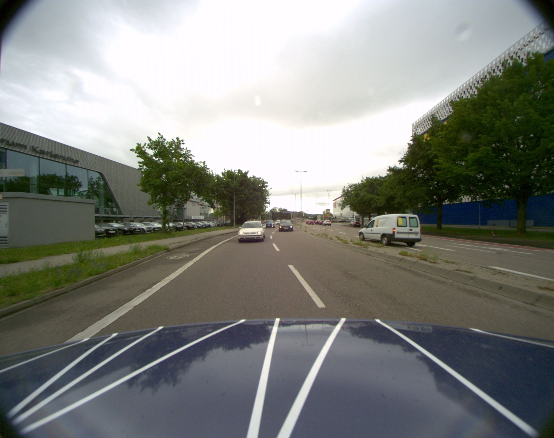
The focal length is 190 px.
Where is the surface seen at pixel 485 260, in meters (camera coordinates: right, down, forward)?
(8.26, 1.55, 7.75)

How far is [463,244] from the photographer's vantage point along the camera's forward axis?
13.9 meters

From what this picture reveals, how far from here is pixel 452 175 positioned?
19777 mm

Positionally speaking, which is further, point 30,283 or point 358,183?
point 358,183

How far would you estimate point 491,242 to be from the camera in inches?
628

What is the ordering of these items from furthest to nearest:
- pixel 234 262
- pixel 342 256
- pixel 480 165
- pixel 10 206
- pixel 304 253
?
pixel 480 165, pixel 10 206, pixel 304 253, pixel 342 256, pixel 234 262

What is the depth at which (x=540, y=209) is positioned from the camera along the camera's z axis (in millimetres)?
27942

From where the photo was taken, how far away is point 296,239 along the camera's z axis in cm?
1481

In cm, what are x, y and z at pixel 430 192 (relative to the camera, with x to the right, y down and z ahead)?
(2154, -405, 2748)

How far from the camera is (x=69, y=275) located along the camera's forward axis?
5.56 m

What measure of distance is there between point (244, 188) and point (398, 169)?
2534cm

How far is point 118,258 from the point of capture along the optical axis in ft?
24.6

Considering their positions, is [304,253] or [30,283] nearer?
[30,283]

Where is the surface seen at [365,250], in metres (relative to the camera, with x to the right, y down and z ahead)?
(3.80, 1.28, 8.44)

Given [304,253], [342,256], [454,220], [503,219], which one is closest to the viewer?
[342,256]

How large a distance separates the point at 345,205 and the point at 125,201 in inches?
2204

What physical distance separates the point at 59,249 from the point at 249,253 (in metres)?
9.00

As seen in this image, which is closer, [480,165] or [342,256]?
[342,256]

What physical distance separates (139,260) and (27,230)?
7371 millimetres

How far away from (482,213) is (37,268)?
55204 mm

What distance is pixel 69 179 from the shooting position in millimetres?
41363

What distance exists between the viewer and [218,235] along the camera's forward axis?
2023 cm

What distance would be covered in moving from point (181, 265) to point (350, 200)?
175ft
